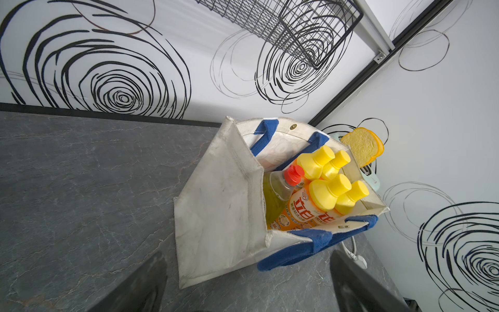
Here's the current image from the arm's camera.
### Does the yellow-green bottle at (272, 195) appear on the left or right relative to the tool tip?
right

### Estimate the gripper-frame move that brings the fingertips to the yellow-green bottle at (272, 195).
right by 1.8 inches, down by 4.3 inches, forward by 7.5 inches

